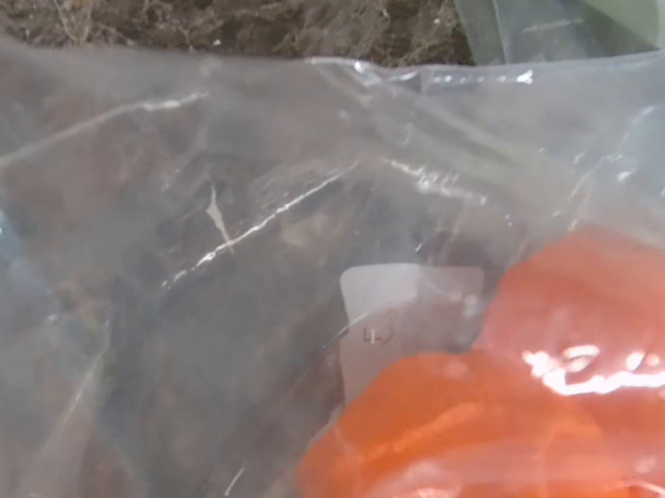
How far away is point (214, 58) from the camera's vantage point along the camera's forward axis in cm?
17.0

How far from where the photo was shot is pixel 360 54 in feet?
0.626

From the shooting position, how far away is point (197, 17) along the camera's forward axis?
17.2cm

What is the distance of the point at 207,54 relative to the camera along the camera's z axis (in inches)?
6.66

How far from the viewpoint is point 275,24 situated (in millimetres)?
182

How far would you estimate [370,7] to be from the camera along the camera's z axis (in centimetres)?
19.9
